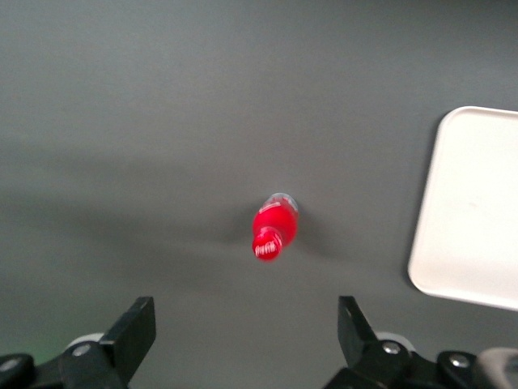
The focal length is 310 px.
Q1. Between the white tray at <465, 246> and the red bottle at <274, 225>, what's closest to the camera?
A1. the red bottle

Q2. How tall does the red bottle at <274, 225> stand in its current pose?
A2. approximately 7.4in

